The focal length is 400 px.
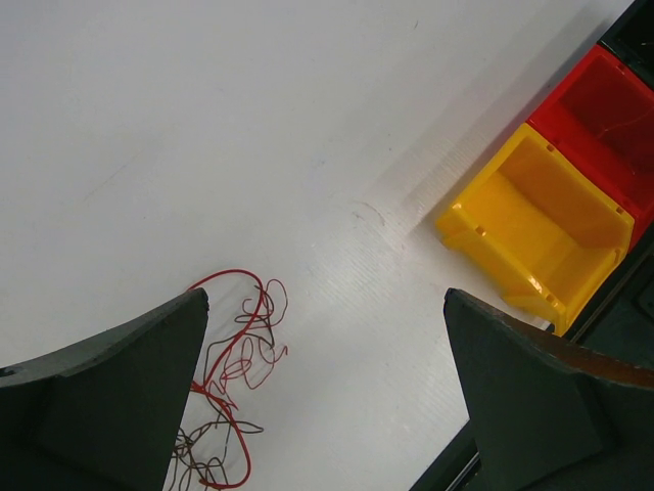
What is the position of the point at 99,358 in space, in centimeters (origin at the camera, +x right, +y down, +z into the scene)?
(-4.8, 2.2, 8.3)

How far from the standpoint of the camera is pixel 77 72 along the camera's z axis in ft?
1.425

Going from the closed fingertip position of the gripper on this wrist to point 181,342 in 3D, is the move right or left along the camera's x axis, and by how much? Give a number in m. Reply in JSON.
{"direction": "left", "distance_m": 0.044}

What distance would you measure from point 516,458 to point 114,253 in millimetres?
415

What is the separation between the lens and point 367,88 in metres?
0.459

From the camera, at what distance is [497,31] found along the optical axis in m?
0.484

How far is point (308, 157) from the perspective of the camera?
0.441 m

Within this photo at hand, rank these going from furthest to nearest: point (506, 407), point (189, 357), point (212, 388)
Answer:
point (212, 388), point (189, 357), point (506, 407)

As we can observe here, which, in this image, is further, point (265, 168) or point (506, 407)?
point (265, 168)

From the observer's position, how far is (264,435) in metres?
0.396

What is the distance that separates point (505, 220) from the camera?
0.446 meters

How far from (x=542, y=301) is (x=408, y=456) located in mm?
203

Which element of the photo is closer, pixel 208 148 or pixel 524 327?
pixel 524 327

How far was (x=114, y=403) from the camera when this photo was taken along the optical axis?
8.5 centimetres

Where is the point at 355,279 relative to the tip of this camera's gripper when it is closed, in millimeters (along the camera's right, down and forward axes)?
(29, 12, 276)

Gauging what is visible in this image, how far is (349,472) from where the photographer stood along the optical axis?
1.304ft

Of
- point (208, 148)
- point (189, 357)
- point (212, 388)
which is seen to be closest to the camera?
point (189, 357)

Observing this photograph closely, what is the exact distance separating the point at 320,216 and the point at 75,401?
0.368 m

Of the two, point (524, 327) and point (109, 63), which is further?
point (109, 63)

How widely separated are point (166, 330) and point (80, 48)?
0.470 metres

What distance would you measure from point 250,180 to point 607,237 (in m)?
0.375

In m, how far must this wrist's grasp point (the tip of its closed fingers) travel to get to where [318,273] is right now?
0.274

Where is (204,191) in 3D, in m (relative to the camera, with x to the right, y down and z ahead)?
(-0.133, -0.064, 0.426)

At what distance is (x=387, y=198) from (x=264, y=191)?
135mm

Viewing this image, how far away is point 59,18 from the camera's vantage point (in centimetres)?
44.2

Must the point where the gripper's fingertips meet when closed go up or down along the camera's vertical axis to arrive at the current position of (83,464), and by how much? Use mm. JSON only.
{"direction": "down", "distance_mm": 23}

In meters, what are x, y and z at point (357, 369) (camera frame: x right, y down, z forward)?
(0.028, 0.121, 0.412)
